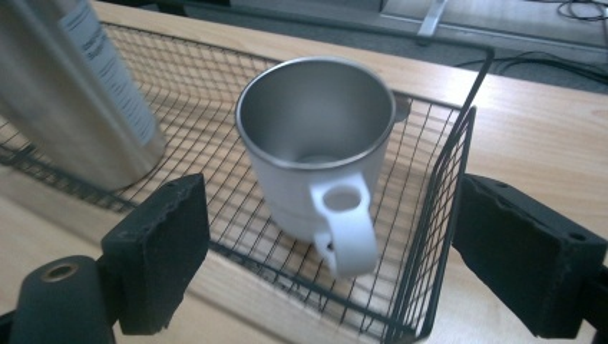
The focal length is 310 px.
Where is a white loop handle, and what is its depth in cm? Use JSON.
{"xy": [344, 244], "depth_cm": 13.9}
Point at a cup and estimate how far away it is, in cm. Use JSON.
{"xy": [316, 105], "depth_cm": 22.5}
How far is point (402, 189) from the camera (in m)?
0.253
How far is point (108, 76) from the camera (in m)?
0.214
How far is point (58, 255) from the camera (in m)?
0.240
